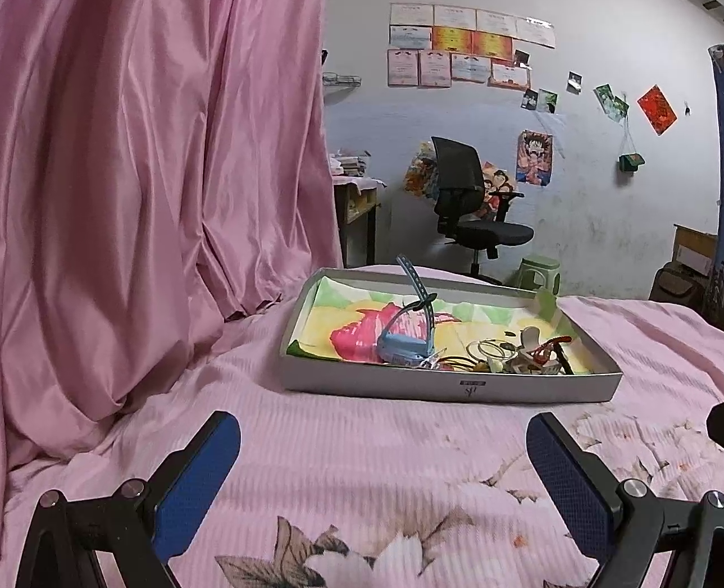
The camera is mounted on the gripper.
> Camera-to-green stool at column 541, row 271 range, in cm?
The estimated depth of the green stool at column 541, row 271 from the camera is 212.0 centimeters.
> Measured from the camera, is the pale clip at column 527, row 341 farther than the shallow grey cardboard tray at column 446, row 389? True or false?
true
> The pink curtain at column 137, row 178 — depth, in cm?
The distance between the lens and the pink curtain at column 137, row 178 is 38.3 centimeters.
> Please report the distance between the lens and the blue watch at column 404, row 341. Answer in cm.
From where the picture was taken, the blue watch at column 404, row 341 is about 36.9 centimeters away.
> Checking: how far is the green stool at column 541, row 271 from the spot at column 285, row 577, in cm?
The vector from the green stool at column 541, row 271 to the spot at column 285, row 577 has a length of 237.4 centimeters.
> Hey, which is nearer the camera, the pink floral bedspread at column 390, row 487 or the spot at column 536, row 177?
For the pink floral bedspread at column 390, row 487 versus the spot at column 536, row 177, closer to the camera is the pink floral bedspread at column 390, row 487.
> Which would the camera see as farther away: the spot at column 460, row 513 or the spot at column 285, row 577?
Of the spot at column 460, row 513 and the spot at column 285, row 577, the one sitting further away is the spot at column 460, row 513.
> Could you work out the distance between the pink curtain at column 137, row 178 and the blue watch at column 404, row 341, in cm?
From the pink curtain at column 137, row 178 to the blue watch at column 404, row 341 it is 41.3 centimeters.
